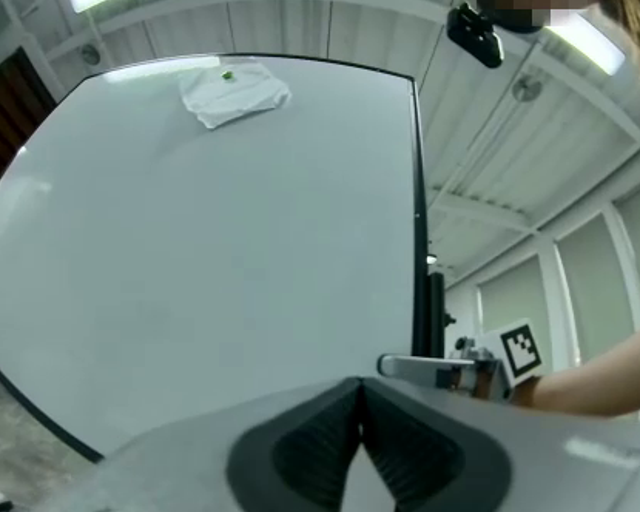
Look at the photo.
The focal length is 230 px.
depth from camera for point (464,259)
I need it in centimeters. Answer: 321.4 centimeters
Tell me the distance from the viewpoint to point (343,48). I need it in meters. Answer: 1.188 meters
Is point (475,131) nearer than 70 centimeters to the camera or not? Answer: No
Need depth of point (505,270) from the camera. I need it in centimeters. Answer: 255.7 centimeters
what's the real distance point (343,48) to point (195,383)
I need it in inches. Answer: 69.3 inches
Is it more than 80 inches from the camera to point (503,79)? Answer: No
